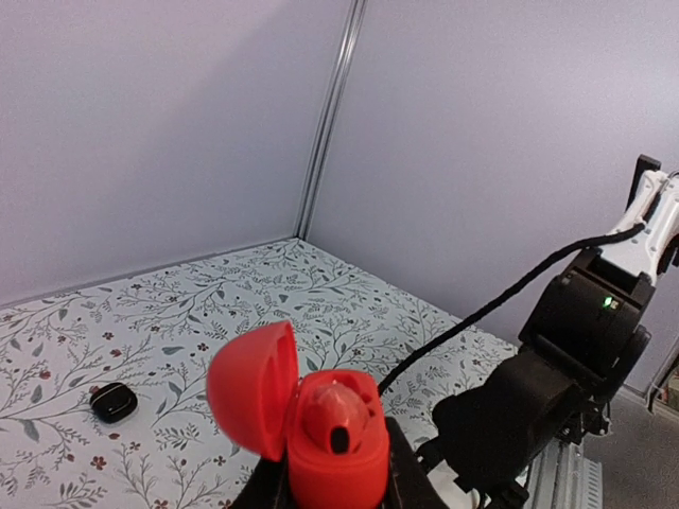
1. Roughly how far is the spot at pixel 574,57 from the spot at pixel 547,187 in the actual scene in centimeters? Leave out the unit.
29.3
2. The spot at pixel 547,187 is how far from the camera in centimeters? Leave out the unit.
66.6
3. whether the spot at pixel 100,150 is farther from the viewer than the spot at pixel 597,160
no
